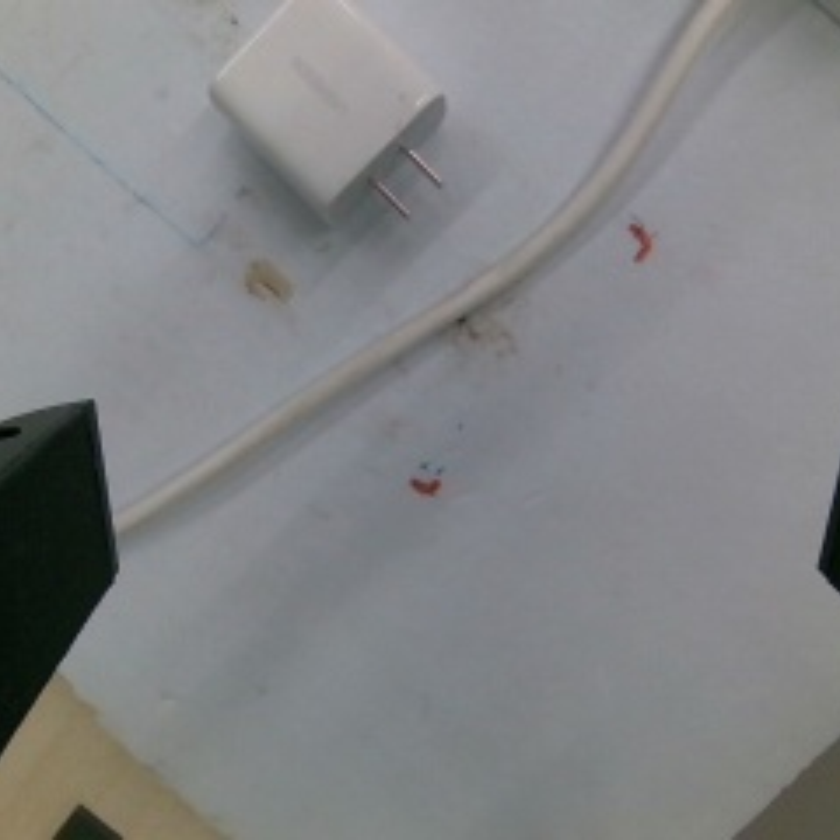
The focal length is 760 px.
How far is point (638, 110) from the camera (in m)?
0.219
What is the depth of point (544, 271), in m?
0.228
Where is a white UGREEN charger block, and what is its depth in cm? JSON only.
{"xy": [334, 103], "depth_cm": 20.5}
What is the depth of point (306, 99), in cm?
20.5
